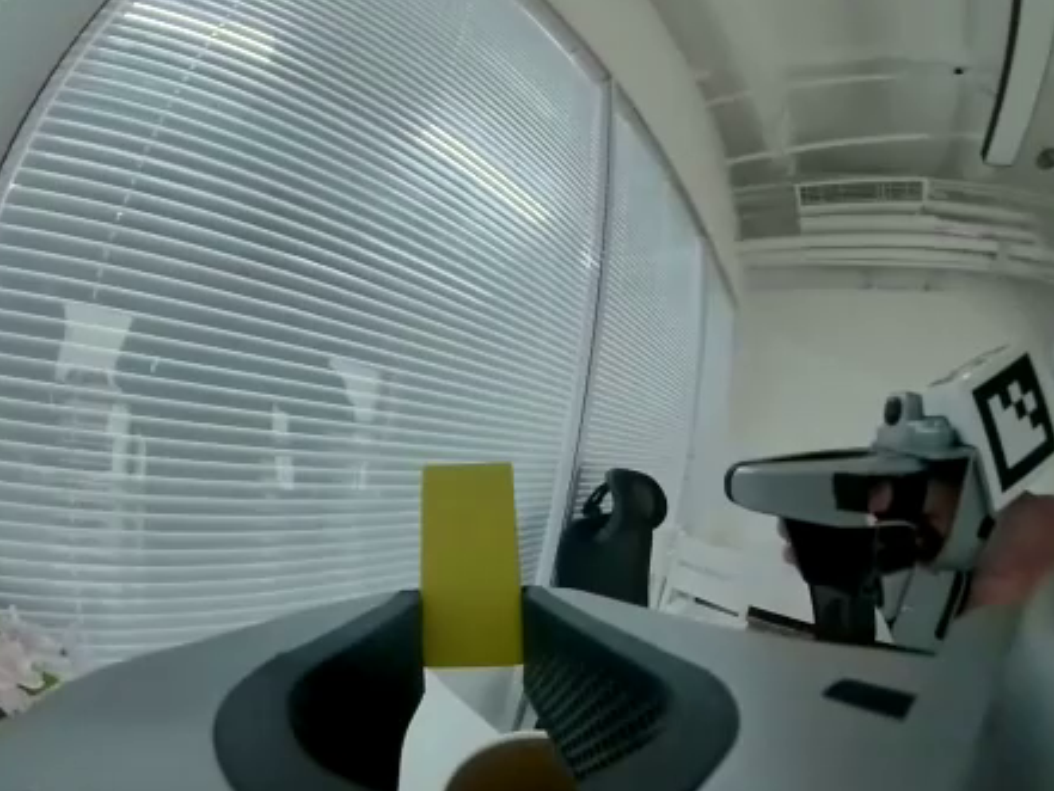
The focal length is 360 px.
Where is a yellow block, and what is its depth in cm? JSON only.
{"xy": [472, 560], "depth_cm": 10.8}
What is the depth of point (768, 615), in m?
2.152
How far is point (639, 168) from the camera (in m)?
1.064
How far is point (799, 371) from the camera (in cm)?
227.5
